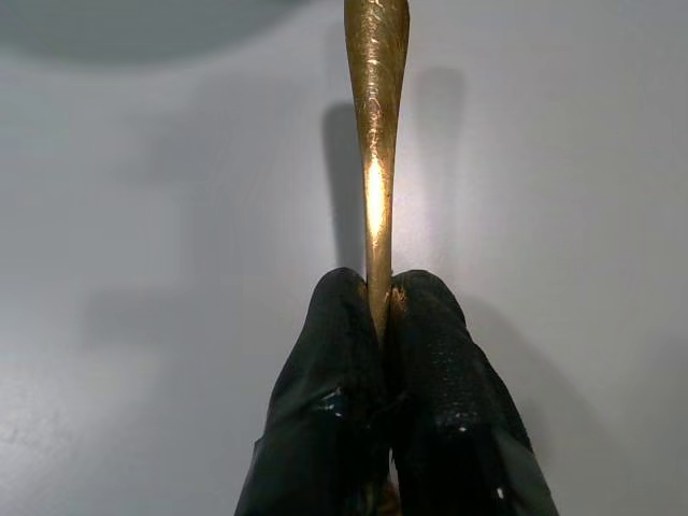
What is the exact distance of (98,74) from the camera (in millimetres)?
131

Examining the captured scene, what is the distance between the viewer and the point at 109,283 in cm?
12.5

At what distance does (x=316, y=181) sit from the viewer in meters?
0.131

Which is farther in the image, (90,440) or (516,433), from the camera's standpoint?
(90,440)

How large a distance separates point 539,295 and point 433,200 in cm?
4.1

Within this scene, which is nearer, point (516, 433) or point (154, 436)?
point (516, 433)

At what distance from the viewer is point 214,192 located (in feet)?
0.428

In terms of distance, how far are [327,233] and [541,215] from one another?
64 millimetres

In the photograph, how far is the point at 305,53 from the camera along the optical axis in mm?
133

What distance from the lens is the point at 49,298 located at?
123 millimetres

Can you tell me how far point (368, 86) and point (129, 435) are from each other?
109 millimetres

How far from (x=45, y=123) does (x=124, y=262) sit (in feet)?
0.161

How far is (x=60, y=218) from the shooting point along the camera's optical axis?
0.419 ft

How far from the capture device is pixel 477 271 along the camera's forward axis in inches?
4.98

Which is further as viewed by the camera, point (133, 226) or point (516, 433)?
point (133, 226)

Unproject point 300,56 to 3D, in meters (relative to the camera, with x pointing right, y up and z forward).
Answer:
(-0.013, 0.060, 0.133)

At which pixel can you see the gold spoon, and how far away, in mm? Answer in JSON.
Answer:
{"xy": [375, 141], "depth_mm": 92}

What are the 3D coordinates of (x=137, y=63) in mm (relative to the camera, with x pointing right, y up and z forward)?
(-62, 57, 132)
